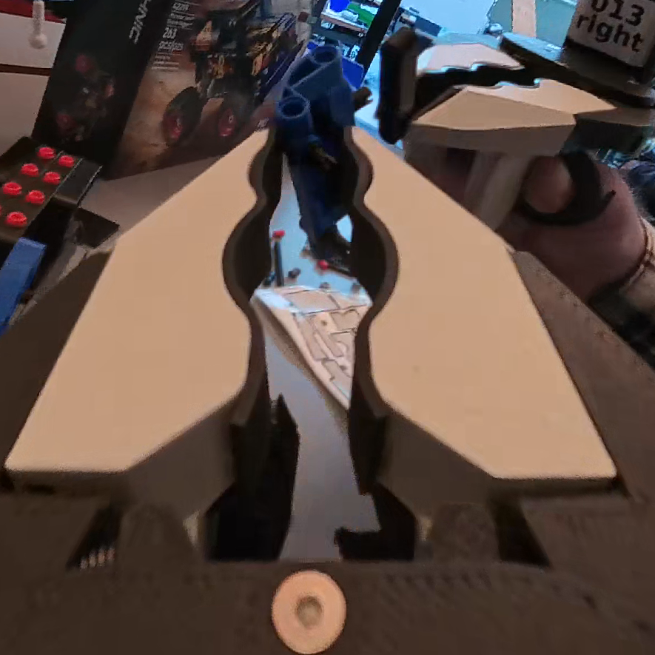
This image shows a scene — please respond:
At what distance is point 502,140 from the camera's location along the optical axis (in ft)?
0.604

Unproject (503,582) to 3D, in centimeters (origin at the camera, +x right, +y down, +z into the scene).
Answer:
(1.5, 2.0, 5.8)

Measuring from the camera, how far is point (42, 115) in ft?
1.323

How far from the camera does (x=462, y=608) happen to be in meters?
0.056

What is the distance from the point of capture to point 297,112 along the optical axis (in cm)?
12.6

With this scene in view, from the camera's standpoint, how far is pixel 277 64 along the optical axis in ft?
1.757

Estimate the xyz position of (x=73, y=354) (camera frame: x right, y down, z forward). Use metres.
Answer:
(-0.033, 0.002, 0.079)

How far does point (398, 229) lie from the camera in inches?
3.87

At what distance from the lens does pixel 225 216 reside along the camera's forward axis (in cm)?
10.0

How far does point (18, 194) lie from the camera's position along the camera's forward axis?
0.637 feet

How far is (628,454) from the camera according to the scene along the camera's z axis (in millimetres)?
71
